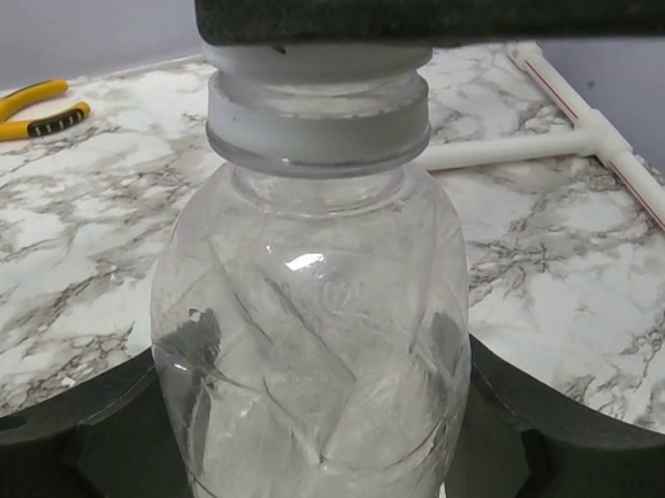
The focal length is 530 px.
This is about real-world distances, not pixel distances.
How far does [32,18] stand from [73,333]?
31.4 cm

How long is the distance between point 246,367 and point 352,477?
0.081 ft

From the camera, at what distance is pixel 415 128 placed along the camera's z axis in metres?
0.073

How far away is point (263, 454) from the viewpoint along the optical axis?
0.084 m

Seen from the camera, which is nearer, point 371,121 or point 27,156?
point 371,121

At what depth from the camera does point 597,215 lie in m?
0.545

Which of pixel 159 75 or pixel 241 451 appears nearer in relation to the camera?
pixel 241 451

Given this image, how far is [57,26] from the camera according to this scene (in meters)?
0.513

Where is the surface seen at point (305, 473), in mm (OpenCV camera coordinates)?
(-4, 36, 83)

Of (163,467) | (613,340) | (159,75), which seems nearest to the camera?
(163,467)

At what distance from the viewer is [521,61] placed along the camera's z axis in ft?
2.265

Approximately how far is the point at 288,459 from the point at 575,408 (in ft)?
0.151

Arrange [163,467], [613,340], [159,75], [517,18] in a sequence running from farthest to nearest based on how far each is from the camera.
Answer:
[159,75] > [613,340] > [163,467] > [517,18]

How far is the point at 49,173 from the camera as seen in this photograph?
0.462m

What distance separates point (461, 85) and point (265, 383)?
64.0 centimetres

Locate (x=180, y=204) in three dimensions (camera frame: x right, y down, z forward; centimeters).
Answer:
(-13.2, -3.9, 46.5)

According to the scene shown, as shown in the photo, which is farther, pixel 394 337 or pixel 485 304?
pixel 485 304

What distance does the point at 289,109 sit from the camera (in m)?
0.070

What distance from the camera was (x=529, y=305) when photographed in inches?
18.03

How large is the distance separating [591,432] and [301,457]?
42mm

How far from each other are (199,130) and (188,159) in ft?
0.135

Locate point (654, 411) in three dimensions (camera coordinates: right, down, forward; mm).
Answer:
(260, 131, 411)

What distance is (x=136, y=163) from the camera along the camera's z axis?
0.487 m
